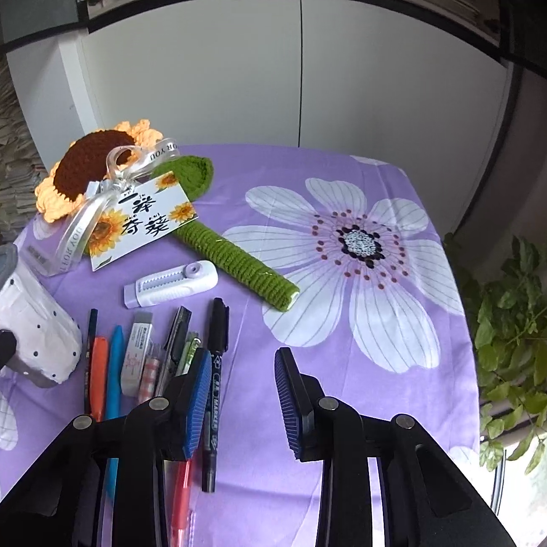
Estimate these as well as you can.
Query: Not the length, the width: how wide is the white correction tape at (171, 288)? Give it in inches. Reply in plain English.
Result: Width-wise, the white correction tape at (171, 288) comes in at 1.1 inches.
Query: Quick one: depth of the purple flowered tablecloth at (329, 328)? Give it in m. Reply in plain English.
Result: In camera coordinates, the purple flowered tablecloth at (329, 328) has a depth of 0.186 metres.
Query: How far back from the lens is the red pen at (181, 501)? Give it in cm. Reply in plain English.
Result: The camera is separated from the red pen at (181, 501) by 11.4 centimetres.
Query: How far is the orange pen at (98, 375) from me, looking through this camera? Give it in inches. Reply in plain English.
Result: Measured from the camera, the orange pen at (98, 375) is 6.3 inches away.
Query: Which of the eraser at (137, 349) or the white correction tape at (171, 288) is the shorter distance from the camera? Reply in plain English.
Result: Between the eraser at (137, 349) and the white correction tape at (171, 288), the one more in the foreground is the eraser.
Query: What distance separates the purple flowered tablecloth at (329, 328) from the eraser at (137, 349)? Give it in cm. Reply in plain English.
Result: As the crow flies, the purple flowered tablecloth at (329, 328) to the eraser at (137, 349) is 14.2 centimetres.
